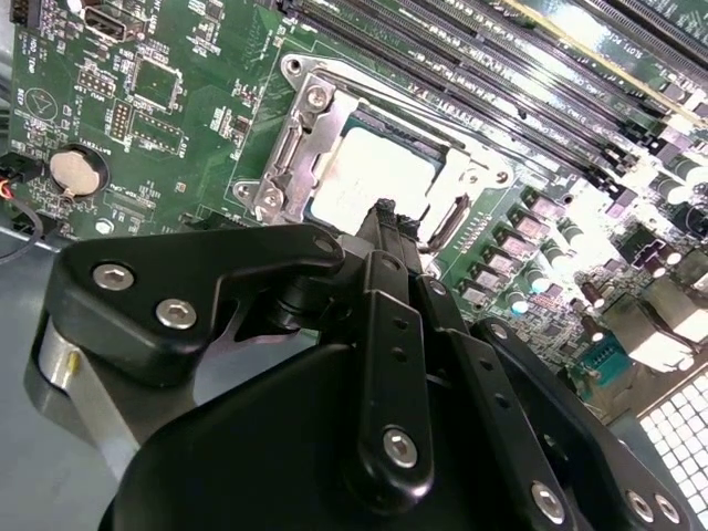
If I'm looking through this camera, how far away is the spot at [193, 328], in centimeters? 7.1
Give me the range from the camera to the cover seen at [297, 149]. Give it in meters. 0.173
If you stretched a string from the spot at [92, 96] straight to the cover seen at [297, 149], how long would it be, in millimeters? 83
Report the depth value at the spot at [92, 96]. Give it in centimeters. 17.0
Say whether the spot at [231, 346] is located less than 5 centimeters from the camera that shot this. no
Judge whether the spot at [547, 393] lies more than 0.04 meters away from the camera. yes
